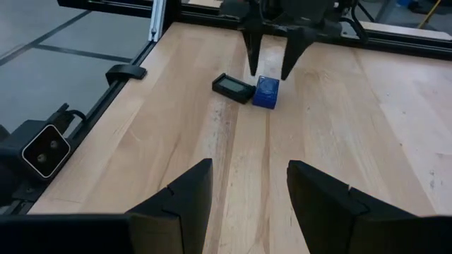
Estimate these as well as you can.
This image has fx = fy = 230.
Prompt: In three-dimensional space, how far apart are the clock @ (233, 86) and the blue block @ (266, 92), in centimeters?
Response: 5.3

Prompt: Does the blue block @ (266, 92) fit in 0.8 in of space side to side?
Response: no

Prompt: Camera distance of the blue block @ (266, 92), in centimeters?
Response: 35.0

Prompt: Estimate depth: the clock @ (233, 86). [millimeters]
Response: 362

